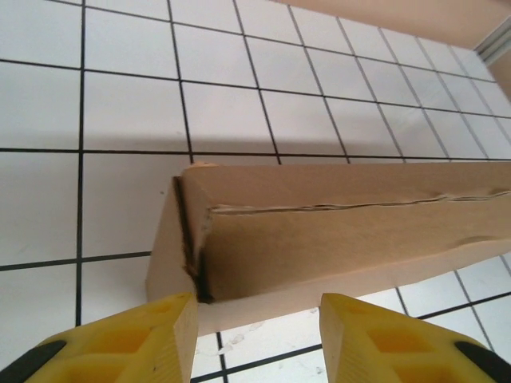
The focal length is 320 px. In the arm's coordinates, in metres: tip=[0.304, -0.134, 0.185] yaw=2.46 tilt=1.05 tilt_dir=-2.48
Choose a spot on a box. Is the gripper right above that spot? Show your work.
Box: pixel (259, 239)
Spot straight below the gripper: (170, 351)
Offset right in the image ~ 0.002 m
Offset up in the image ~ 0.024 m
Image right, in the arm's axes = (cos(yaw), sin(yaw)) = (cos(2.46), sin(2.46)) = (-0.777, 0.630)
Image up, in the arm's axes = (-sin(yaw), cos(yaw)) = (-0.630, -0.777)
Move = offset right * image right + offset up * image up = 0.002 * (-0.777, 0.630) + 0.024 * (-0.630, -0.777) = (-0.017, -0.017) m
New position = tip + move = (0.304, -0.134) + (-0.017, -0.017) = (0.287, -0.151) m
Distance to move = sqrt((-0.017)**2 + (-0.017)**2) = 0.024 m
Lined up (within 0.02 m)? 0.024 >= 0.02, so no
